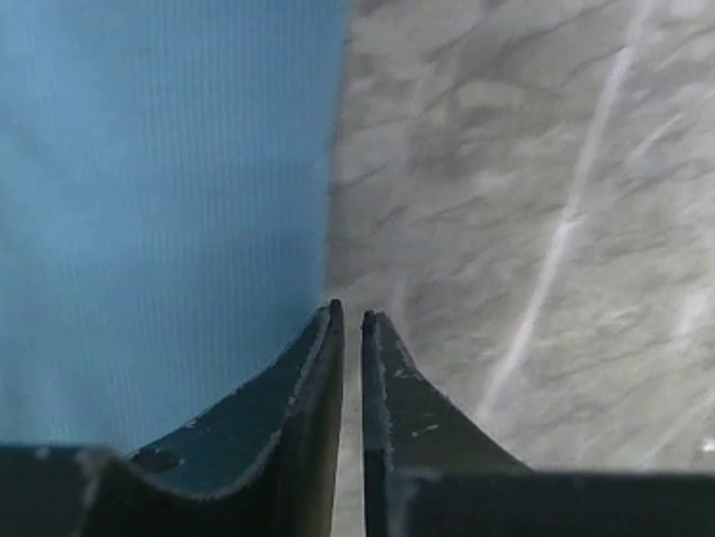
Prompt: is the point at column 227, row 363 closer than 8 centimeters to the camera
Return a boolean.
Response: False

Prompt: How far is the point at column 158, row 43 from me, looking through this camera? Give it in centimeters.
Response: 14.0 centimeters or so.

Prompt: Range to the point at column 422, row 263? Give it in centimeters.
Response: Somewhere near 17.6 centimeters.

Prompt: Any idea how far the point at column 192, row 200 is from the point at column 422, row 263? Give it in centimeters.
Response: 5.5 centimeters

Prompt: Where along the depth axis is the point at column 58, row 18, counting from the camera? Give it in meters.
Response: It's 0.134 meters away.

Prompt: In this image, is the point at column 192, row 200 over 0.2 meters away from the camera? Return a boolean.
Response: False

